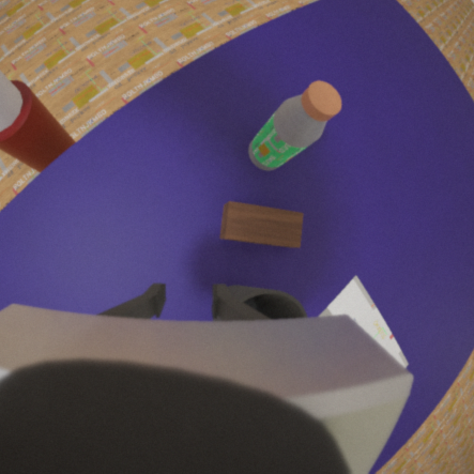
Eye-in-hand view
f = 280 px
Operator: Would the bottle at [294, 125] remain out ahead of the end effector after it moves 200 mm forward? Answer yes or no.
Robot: no
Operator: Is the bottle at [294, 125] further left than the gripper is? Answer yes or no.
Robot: no
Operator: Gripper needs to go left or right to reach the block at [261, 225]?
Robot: right
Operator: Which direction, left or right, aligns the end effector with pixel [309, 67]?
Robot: right
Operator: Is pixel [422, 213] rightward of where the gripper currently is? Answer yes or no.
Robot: yes
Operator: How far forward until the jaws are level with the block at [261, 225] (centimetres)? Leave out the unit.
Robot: 13.3
